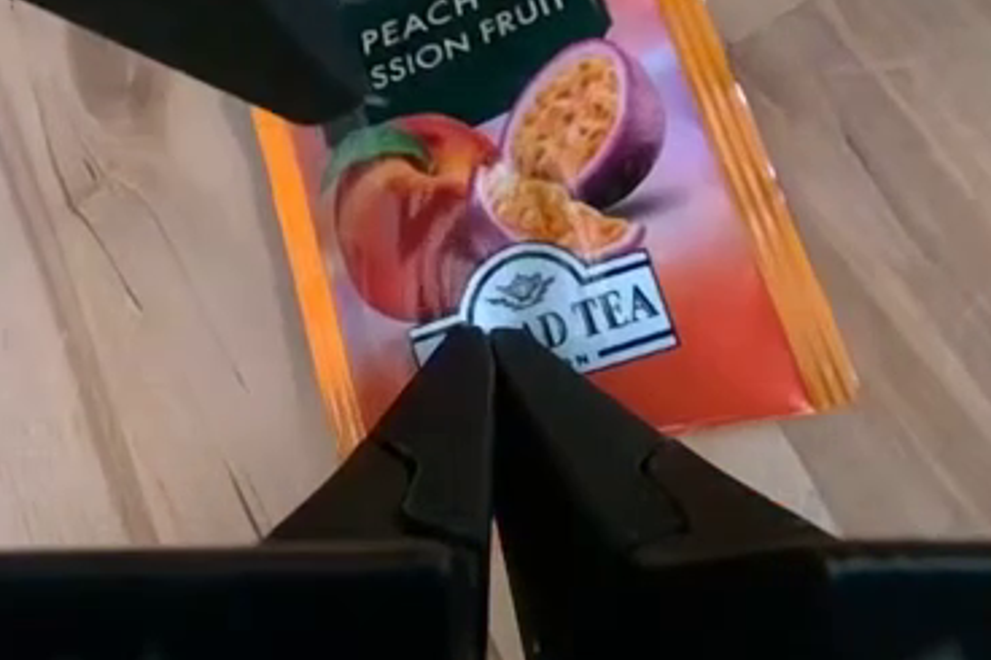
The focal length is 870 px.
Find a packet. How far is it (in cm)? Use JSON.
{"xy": [542, 195], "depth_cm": 10.7}
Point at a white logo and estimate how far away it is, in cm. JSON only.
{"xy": [591, 305], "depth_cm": 10.3}
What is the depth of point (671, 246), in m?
0.101
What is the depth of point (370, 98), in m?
0.118
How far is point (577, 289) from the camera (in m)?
0.104
